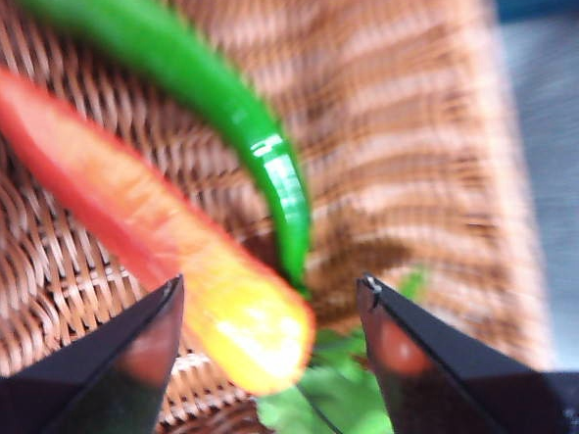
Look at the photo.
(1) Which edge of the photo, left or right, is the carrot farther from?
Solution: right
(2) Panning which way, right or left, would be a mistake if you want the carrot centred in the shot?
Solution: right
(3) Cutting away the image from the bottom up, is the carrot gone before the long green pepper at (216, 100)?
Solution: yes
